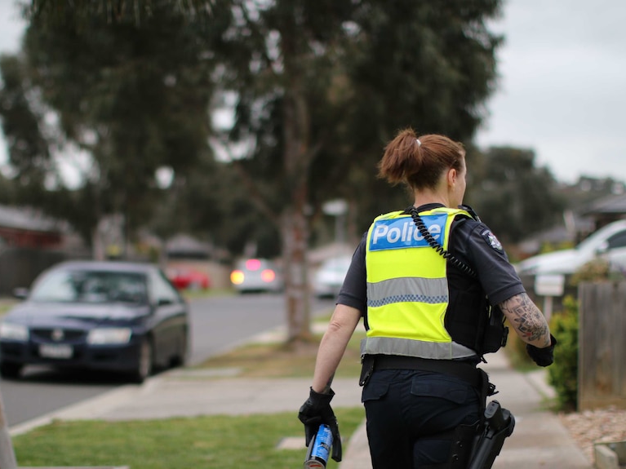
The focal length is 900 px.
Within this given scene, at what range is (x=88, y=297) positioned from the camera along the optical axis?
39.5ft

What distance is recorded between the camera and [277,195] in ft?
56.9

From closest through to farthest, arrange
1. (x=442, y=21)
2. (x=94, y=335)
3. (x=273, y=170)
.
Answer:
(x=94, y=335)
(x=442, y=21)
(x=273, y=170)

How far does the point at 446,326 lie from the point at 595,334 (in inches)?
174

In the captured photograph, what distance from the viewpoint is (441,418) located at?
3030 mm

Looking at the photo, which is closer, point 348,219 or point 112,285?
point 112,285

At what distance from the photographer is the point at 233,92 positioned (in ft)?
47.9

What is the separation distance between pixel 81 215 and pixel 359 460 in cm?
3378

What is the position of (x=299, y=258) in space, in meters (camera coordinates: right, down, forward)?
(-0.24, 0.40, 15.35)

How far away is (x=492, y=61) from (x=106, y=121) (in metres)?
6.39

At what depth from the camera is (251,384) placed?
11279mm

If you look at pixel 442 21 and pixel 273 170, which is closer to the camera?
pixel 442 21

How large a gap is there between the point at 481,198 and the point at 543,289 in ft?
176

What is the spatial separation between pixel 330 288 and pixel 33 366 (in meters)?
22.8

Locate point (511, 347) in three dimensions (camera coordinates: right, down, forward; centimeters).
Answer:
(275, 156, 1252)

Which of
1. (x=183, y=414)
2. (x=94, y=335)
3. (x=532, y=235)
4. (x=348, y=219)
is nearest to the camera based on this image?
(x=183, y=414)

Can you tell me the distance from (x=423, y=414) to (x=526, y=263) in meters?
21.1

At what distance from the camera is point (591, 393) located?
7110 mm

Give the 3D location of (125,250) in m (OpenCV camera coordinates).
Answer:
(-9.05, 0.79, 43.22)

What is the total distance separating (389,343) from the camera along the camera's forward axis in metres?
3.12

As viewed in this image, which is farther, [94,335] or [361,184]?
[361,184]

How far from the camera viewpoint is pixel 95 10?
7607 millimetres

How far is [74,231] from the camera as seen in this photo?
130 feet
